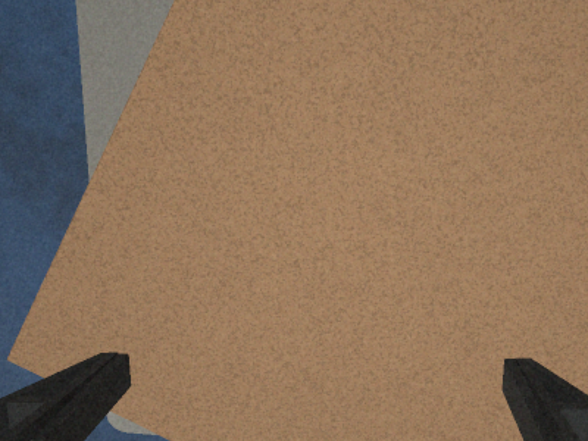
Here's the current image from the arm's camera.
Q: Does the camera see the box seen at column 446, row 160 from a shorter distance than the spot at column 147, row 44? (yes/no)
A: yes
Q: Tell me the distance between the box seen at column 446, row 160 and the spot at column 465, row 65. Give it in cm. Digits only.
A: 3.1
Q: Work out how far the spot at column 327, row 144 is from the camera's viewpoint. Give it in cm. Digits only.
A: 15.9
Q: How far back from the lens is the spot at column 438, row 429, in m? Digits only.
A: 0.185
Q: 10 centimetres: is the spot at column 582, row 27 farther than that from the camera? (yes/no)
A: yes
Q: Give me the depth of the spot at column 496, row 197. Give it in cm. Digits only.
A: 15.3
